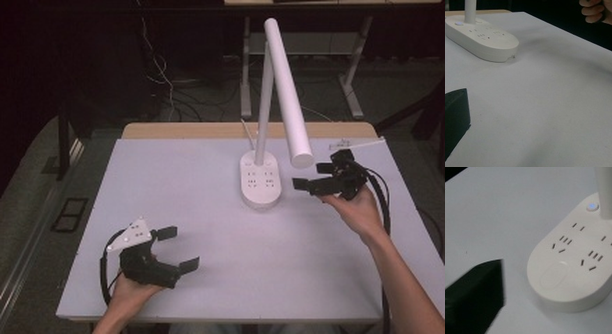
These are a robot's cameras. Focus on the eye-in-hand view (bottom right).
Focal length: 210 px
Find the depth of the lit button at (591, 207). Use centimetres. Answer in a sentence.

Measured from the camera, the lit button at (591, 207) is 25.5 cm away.

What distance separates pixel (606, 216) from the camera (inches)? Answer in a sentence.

Pixel (606, 216) appears at a camera distance of 9.1 in.

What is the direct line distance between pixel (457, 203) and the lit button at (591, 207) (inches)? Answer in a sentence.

Measured in 3D, the distance from pixel (457, 203) to the lit button at (591, 207) is 11.7 in.

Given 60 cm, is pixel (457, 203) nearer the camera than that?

Yes

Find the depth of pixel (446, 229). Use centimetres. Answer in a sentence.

In camera coordinates, pixel (446, 229) has a depth of 41.0 cm.

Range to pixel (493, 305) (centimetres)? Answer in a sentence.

Pixel (493, 305) appears at a camera distance of 8.5 cm.

